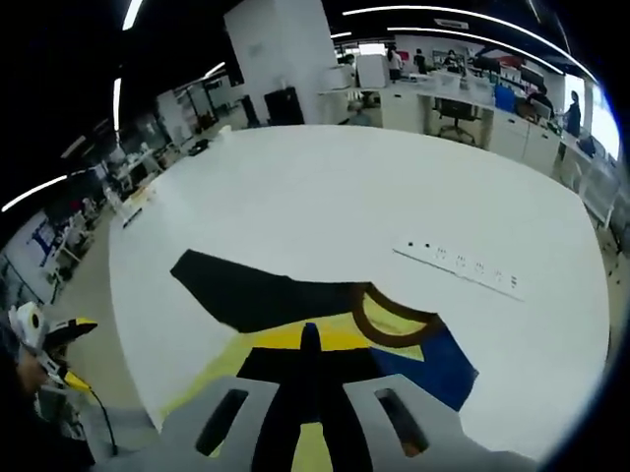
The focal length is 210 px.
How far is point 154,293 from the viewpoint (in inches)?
16.32

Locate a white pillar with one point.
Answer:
(275, 58)

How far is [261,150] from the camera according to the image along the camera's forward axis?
86.3 centimetres

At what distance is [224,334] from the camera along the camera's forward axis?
0.31 metres

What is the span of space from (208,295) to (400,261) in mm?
374

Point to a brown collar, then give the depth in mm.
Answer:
[392, 316], 273 mm

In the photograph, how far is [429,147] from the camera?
0.59m

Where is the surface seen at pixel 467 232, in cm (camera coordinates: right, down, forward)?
(31.7, -0.8, 33.6)

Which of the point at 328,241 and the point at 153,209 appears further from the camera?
the point at 153,209

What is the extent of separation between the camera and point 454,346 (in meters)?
0.21

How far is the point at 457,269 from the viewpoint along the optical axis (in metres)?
0.29

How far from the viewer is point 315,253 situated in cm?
39.6

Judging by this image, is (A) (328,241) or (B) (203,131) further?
(B) (203,131)

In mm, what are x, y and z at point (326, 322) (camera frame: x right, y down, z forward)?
(23, 128, 294)

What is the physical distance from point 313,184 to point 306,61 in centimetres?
251.2

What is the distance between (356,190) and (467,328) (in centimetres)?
39.5

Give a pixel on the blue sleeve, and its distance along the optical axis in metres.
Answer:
[434,362], 0.206 metres

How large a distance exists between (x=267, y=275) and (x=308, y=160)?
450 mm

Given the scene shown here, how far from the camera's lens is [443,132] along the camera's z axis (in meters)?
2.29

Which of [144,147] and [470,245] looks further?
[144,147]
